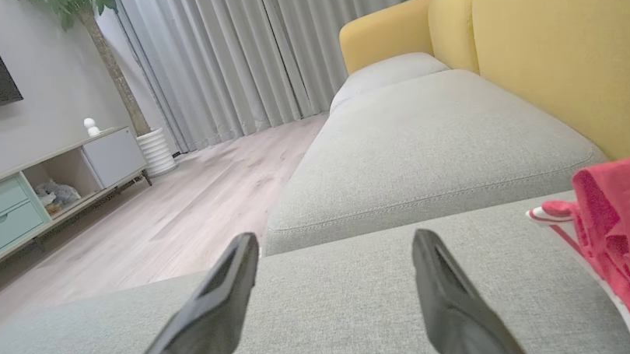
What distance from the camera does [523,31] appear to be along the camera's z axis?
877 mm

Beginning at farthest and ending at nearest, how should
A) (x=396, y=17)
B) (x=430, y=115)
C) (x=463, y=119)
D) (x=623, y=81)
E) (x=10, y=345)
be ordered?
1. (x=396, y=17)
2. (x=430, y=115)
3. (x=463, y=119)
4. (x=623, y=81)
5. (x=10, y=345)

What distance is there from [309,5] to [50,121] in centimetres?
221.6

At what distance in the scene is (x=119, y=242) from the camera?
6.445ft

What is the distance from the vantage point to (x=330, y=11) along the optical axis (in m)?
3.443

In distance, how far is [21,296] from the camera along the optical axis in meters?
1.698

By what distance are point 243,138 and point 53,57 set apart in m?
1.570

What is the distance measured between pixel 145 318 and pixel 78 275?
161.6cm

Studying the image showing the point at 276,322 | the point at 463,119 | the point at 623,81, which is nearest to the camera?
the point at 276,322

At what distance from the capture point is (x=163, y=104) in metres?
3.980

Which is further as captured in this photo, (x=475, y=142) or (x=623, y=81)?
(x=475, y=142)

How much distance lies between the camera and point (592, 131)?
0.601 meters

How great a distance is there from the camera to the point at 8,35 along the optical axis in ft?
8.606

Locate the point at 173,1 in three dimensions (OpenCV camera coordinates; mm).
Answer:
(-1266, -1570, 3635)

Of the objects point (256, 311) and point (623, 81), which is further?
point (623, 81)

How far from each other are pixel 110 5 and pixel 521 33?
10.035ft

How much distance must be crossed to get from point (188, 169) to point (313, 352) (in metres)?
3.125

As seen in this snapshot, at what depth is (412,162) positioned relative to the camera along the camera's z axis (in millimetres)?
627

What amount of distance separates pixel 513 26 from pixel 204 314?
3.534 feet

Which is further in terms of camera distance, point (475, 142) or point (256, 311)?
point (475, 142)

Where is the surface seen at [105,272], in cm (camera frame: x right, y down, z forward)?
(-89.1, 40.8, 162.7)

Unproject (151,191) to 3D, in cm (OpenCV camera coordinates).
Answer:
(-119.1, 11.1, 284.3)

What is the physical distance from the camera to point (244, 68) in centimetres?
373.2
